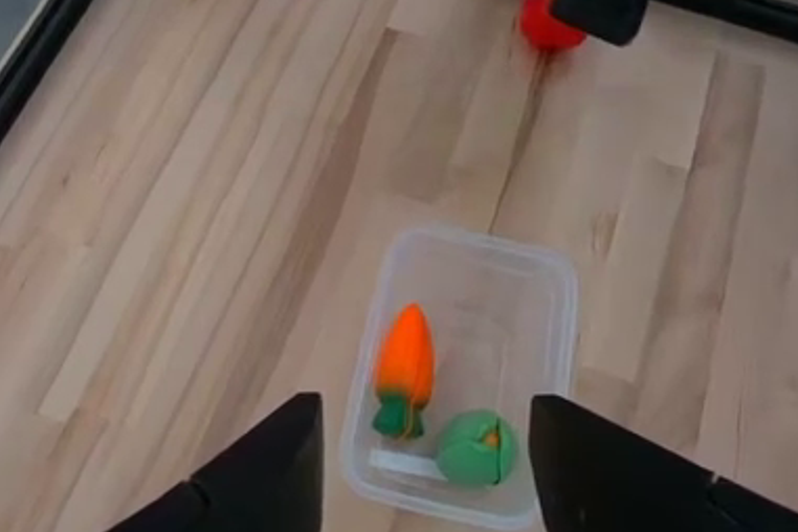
tupperware visible?
=> Yes
